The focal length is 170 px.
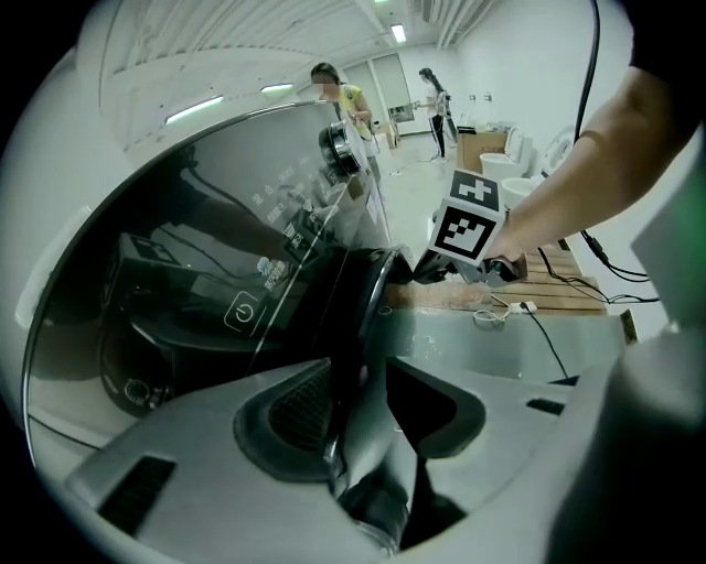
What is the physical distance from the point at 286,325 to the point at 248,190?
0.280ft

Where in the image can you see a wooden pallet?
[563,290]

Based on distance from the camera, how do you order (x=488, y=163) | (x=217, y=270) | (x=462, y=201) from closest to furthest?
(x=217, y=270) → (x=462, y=201) → (x=488, y=163)

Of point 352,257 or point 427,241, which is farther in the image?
point 427,241

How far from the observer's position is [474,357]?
59.7cm

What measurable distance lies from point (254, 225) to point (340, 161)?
4.96 inches

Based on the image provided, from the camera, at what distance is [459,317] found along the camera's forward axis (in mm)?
730

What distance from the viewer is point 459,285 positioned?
2.709 feet

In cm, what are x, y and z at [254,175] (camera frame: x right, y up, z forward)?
(-5.9, 6.1, 7.9)

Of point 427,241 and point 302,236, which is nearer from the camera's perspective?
point 302,236

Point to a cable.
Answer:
(548, 342)

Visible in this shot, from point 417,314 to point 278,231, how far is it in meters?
0.837

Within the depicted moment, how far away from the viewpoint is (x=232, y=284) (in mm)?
72

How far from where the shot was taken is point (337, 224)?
156 mm

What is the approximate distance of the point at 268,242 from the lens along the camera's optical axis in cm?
9.1

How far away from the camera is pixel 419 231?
1531 mm

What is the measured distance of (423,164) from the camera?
8.001 ft

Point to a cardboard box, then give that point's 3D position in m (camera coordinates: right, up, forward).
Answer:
(477, 147), at (1.548, 1.696, 1.488)

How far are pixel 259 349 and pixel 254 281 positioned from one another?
0.039 meters

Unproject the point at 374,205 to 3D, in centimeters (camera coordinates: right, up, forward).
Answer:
(3.1, 12.1, 25.5)
